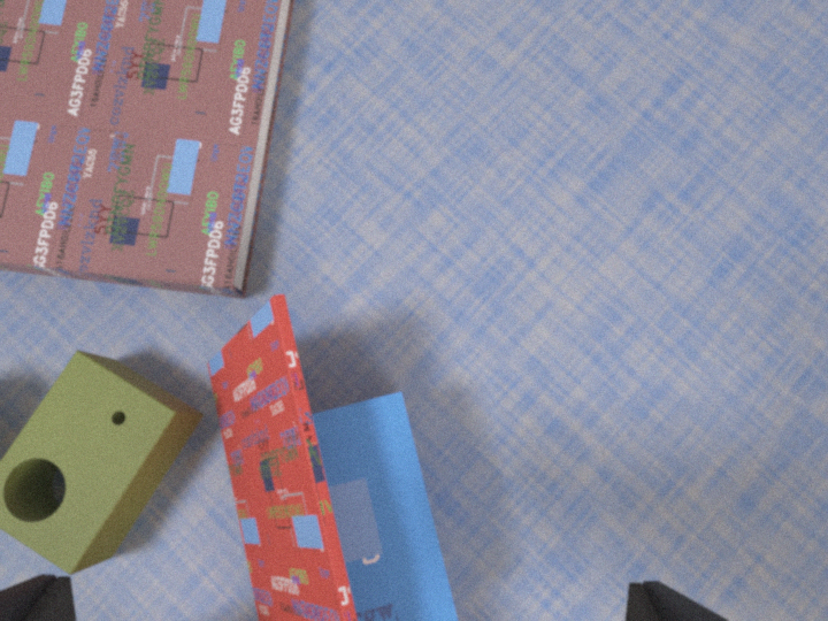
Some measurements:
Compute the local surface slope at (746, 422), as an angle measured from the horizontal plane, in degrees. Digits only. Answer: 0
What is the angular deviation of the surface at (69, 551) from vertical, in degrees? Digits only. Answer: 90
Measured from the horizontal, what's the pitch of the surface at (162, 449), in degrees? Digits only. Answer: 90
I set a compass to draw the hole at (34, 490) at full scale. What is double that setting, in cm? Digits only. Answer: 2.3
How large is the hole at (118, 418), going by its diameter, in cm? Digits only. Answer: 0.5
